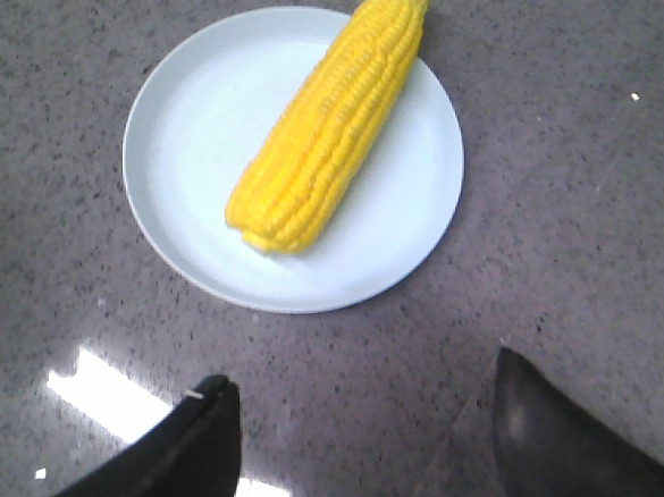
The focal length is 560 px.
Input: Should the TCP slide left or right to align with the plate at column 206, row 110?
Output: Left.
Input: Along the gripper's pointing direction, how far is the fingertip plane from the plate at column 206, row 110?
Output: Looks like 9 inches.
